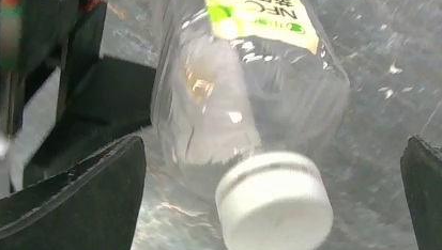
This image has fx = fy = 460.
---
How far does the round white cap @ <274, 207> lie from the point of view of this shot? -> I'd say 155 millimetres.
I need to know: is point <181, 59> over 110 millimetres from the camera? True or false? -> True
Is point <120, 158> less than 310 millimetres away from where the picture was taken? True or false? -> True
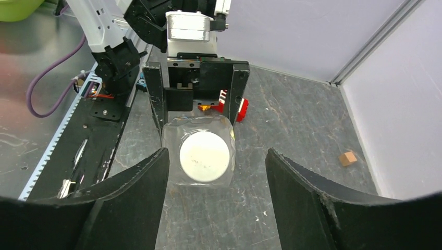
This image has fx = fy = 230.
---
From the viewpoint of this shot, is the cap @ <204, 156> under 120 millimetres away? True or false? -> False
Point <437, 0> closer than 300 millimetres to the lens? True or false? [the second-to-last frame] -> False
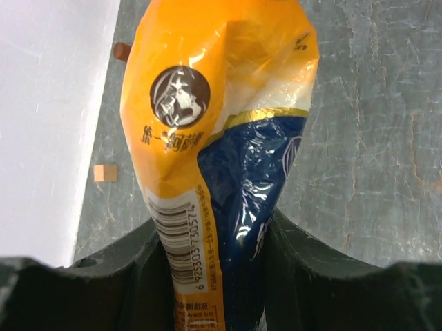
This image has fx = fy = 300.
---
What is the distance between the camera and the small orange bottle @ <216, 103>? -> About 69 millimetres.
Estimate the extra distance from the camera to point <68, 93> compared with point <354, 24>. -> 267 millimetres more distance.
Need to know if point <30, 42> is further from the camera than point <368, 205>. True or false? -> True
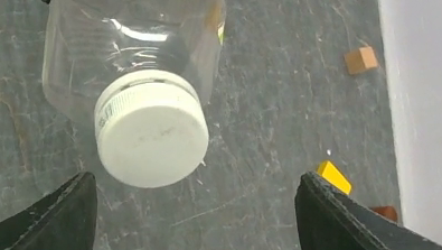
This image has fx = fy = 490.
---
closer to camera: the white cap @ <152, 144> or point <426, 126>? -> The white cap @ <152, 144> is in front.
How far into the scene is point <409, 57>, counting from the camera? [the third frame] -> I'd say 276 millimetres.
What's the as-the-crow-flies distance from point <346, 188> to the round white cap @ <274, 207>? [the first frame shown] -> 254 millimetres or so.
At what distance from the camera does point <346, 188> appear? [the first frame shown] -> That's 391 millimetres.
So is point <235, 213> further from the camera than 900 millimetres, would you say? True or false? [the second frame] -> False
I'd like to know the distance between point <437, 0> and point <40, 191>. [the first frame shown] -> Somewhere around 430 millimetres.
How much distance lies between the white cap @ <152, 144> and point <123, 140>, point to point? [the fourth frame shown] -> My estimate is 10 millimetres.
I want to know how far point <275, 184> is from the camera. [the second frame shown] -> It's roughly 123 millimetres from the lens.
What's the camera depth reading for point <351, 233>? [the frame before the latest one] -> Roughly 306 millimetres from the viewpoint.
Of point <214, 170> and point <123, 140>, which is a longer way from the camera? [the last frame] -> Point <214, 170> is the more distant one.
